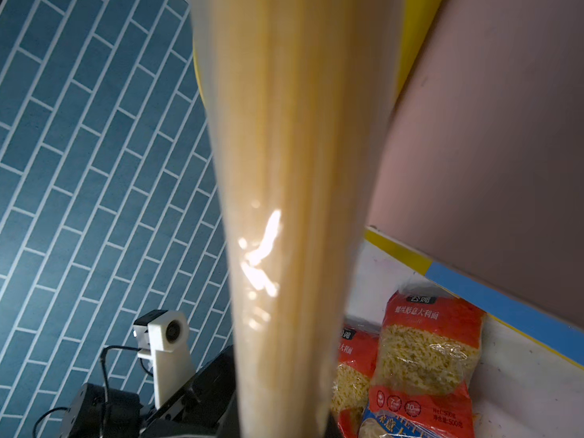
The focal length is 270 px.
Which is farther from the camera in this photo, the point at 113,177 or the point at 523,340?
the point at 113,177

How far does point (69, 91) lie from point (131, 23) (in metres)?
0.171

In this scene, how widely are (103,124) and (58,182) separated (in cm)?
13.7

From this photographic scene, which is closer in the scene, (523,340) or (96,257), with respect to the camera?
(523,340)

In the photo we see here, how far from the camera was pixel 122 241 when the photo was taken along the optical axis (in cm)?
56.5

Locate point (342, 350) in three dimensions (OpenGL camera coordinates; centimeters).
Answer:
(10.4, -25.7, -56.1)

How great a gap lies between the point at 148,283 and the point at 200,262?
0.411ft

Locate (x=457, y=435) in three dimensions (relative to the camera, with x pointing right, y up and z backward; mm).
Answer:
(211, -261, -350)

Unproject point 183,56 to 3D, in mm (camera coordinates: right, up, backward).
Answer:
(-232, 324, -570)

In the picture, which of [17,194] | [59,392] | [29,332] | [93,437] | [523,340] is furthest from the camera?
[59,392]

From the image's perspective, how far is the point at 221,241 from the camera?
0.677 metres

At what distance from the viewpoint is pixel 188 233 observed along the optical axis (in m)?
0.633

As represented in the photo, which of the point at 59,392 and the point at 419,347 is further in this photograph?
the point at 59,392

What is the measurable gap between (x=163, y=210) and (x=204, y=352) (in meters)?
0.381

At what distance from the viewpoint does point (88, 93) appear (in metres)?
0.498

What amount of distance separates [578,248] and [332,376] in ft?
0.295

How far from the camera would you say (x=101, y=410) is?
9.40 inches

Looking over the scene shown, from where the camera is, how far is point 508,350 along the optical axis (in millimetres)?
414

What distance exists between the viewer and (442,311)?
45.5 centimetres

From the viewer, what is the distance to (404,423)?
0.408m

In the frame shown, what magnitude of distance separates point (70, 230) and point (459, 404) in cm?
72.5

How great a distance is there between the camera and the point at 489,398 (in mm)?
407

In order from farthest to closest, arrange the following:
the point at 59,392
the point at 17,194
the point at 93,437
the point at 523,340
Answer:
the point at 59,392 > the point at 17,194 > the point at 523,340 > the point at 93,437
